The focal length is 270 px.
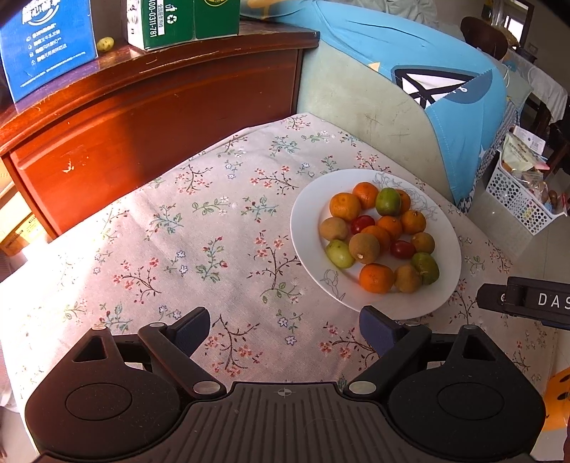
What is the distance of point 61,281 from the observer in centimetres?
21.8

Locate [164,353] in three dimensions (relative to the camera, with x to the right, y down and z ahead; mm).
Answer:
(-39, 35, 75)

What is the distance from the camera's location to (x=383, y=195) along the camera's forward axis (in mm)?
271

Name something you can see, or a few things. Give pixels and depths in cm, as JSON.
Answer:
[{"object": "wooden sideboard", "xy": [149, 117], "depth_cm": 26.5}]

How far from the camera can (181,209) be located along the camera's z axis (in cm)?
29.3

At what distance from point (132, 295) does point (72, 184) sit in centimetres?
16.5

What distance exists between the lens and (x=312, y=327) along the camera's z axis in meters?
0.226

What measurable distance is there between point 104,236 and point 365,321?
0.290 metres

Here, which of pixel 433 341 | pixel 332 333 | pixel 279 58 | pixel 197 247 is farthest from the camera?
pixel 279 58

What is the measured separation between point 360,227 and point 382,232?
0.086 ft

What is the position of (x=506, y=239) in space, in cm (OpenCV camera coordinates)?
(90.8, -2.8, 81.6)

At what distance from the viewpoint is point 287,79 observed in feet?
1.236

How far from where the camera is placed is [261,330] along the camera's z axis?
0.221m

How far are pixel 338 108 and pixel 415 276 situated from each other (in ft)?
0.989

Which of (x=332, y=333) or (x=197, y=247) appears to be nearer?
(x=332, y=333)

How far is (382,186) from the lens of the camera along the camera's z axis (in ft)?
1.061

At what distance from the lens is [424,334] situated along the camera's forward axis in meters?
0.086

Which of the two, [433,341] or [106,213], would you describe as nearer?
[433,341]
